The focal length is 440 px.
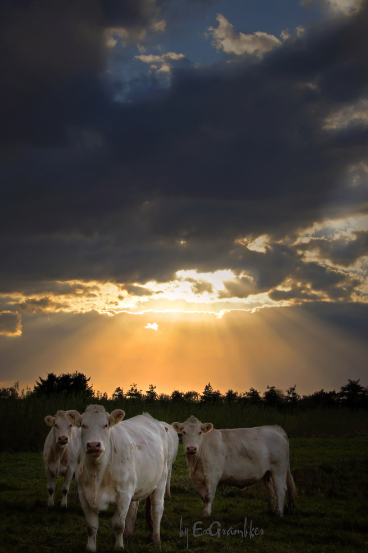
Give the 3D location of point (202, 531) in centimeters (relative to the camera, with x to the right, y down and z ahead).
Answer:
(34, 471, 800)

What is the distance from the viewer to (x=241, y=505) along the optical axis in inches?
417

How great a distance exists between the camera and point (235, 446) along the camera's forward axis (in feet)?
34.1

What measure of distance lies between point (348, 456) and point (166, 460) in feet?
46.1

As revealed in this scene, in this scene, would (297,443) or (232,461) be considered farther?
(297,443)

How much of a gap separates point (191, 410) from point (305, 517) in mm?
19333

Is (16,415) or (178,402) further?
(178,402)

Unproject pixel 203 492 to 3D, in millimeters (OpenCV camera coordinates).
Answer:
(429, 4885, 9783)

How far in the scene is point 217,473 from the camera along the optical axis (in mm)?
9936

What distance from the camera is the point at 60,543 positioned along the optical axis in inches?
263

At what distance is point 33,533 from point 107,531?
122 centimetres

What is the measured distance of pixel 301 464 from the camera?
16.6 m

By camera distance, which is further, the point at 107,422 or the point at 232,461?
the point at 232,461

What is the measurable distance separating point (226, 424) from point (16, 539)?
21557 millimetres

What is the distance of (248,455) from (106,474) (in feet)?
16.9

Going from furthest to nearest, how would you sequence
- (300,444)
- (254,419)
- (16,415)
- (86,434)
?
1. (254,419)
2. (300,444)
3. (16,415)
4. (86,434)

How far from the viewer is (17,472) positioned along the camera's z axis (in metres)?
13.8

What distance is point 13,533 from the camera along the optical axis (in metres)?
7.23

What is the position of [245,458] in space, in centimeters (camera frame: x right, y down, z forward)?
(144, 431, 1024)

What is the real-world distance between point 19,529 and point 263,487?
8520mm

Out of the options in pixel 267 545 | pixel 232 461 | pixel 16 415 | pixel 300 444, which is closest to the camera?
pixel 267 545

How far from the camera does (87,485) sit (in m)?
5.99

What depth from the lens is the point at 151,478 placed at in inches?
271
